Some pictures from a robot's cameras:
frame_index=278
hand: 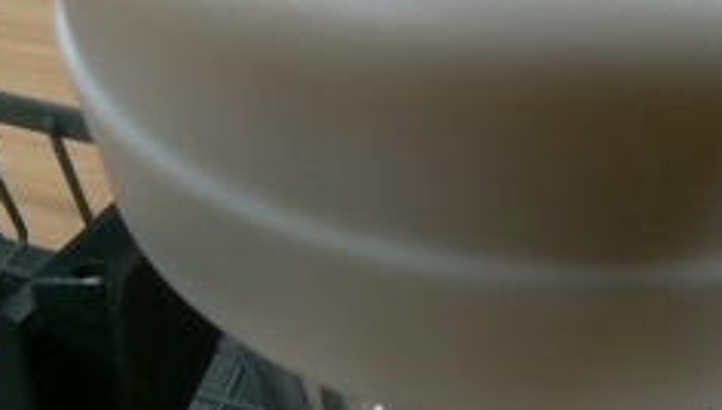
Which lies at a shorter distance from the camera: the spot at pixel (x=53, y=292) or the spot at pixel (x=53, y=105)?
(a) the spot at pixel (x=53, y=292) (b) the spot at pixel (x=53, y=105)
a
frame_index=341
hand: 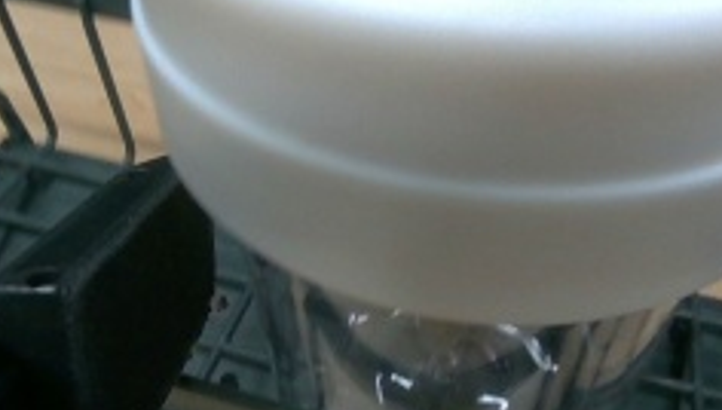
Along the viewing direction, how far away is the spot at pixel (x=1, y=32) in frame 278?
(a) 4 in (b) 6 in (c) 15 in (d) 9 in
c
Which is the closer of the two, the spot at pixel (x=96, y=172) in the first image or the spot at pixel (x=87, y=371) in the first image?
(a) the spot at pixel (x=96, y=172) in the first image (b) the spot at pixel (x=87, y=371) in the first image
b
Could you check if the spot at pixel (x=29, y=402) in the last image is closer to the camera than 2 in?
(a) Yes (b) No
b
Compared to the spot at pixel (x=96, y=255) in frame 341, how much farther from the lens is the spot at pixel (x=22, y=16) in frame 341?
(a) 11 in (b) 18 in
a
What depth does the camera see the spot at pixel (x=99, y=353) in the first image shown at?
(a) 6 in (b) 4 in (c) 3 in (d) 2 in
c
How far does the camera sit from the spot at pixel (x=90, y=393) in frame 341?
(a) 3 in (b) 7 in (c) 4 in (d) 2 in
a
